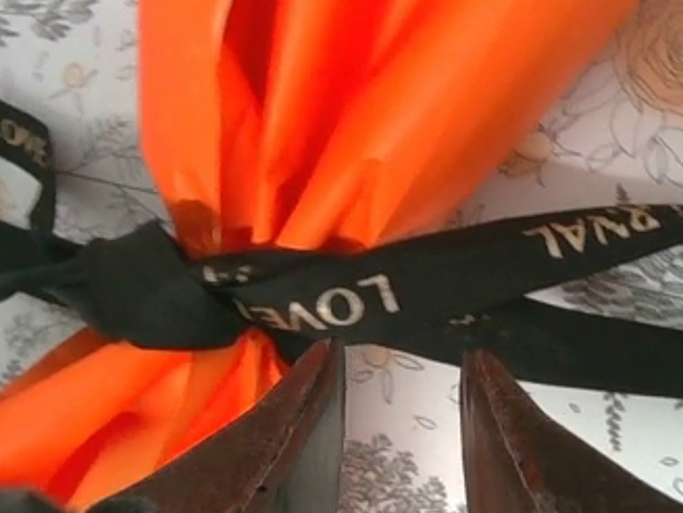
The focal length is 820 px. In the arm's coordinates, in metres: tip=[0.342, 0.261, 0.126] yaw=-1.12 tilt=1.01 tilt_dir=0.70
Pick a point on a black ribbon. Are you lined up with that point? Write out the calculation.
Black ribbon: at (429, 286)
Spot straight below the gripper: (540, 355)
Error right in the image ≈ -0.018 m
Error up in the image ≈ 0.019 m
Image right, in the arm's axes = (cos(yaw), sin(yaw)) = (cos(-1.12), sin(-1.12)) = (0.436, -0.900)
Image up, in the arm's axes = (-sin(yaw), cos(yaw)) = (0.900, 0.436)
Move = error right * image right + error up * image up = -0.018 * (0.436, -0.900) + 0.019 * (0.900, 0.436) = (0.009, 0.024) m
New position = tip + move = (0.342, 0.261) + (0.009, 0.024) = (0.351, 0.285) m
Distance to move = sqrt(0.009^2 + 0.024^2) = 0.026 m
Lined up (within 0.02 m)? 0.026 >= 0.02, so no
